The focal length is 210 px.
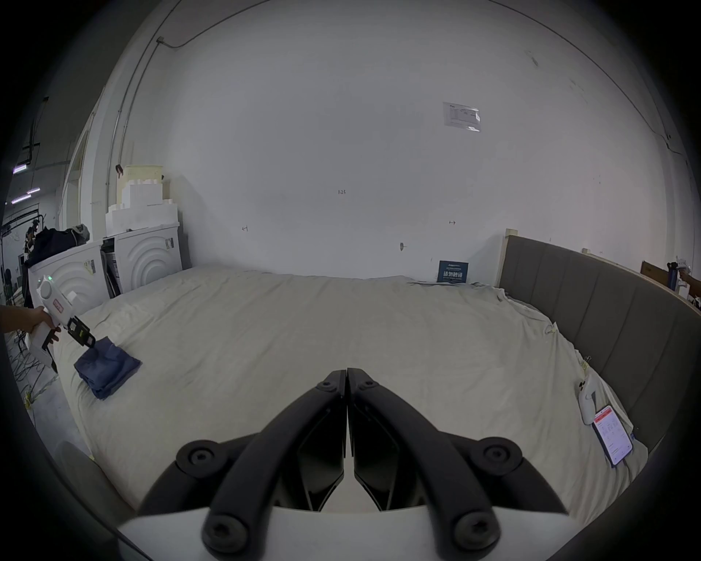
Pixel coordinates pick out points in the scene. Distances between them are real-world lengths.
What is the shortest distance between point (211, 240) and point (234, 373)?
1.271 m

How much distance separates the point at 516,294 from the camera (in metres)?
0.772

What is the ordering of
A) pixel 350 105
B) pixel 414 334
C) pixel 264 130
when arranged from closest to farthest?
pixel 414 334
pixel 350 105
pixel 264 130

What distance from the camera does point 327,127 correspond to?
0.958m

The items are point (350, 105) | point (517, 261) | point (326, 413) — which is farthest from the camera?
point (350, 105)

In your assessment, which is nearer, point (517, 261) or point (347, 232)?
point (517, 261)

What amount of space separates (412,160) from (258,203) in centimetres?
93.7

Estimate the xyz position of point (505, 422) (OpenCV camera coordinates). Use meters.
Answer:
(0.295, 0.271, 0.262)

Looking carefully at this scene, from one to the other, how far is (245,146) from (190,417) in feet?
4.679

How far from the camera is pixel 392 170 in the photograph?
0.990 m

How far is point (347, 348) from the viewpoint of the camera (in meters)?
0.517

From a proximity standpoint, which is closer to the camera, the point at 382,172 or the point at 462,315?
the point at 462,315

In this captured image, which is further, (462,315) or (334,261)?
(334,261)

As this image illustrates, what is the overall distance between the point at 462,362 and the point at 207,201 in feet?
5.586

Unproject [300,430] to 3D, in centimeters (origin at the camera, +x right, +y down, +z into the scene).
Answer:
(-1.7, 4.9, 5.6)

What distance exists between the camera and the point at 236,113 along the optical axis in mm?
970

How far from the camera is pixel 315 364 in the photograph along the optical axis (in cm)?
45.4

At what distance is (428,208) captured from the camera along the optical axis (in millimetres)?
1022

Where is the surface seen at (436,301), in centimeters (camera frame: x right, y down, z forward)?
(34.7, 8.4, 79.5)

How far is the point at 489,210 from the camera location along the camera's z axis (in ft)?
3.149

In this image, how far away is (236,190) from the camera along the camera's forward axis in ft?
3.762

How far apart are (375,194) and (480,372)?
0.953 m

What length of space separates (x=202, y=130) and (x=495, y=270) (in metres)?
2.269
